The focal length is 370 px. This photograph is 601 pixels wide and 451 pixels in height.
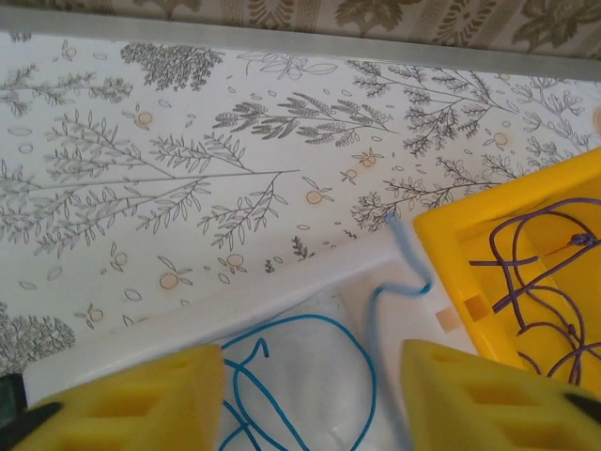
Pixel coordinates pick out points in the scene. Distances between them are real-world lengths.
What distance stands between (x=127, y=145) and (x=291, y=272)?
14.3 centimetres

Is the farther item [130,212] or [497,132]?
[497,132]

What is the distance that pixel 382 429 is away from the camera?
171 mm

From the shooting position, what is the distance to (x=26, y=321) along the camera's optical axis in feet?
0.55

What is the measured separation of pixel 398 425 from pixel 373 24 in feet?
0.86

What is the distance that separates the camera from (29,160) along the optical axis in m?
0.19

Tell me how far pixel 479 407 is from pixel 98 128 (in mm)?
220

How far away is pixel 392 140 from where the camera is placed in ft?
0.75

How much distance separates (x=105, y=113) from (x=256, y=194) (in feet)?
0.32

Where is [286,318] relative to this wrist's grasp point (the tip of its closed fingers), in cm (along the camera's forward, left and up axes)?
(8.6, 1.0, -1.1)

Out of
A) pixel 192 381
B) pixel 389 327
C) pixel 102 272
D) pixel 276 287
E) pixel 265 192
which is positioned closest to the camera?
pixel 192 381

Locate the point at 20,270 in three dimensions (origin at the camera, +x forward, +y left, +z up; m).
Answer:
(0.174, 0.136, -0.021)

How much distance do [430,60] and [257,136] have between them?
0.493 ft

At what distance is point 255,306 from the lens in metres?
0.11

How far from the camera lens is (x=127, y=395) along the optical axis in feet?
0.24

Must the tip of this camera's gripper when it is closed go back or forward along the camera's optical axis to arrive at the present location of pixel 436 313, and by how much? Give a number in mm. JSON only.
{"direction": "forward", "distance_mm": 22}

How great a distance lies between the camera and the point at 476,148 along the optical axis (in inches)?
9.28

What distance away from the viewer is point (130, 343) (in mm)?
99

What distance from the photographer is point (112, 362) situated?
0.318ft

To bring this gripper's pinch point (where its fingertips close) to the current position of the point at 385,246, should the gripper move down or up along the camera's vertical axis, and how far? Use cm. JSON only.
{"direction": "up", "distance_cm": 2.8}

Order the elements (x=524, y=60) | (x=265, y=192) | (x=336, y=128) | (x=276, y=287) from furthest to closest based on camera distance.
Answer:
(x=524, y=60), (x=336, y=128), (x=265, y=192), (x=276, y=287)

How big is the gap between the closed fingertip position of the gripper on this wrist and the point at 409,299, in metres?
0.04

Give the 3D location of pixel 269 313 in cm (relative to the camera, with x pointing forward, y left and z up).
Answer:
(11.0, 1.0, -2.6)

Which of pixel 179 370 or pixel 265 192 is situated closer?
pixel 179 370

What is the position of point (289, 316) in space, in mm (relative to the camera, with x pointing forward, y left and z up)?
(182, 7, -45)

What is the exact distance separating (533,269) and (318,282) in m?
0.16
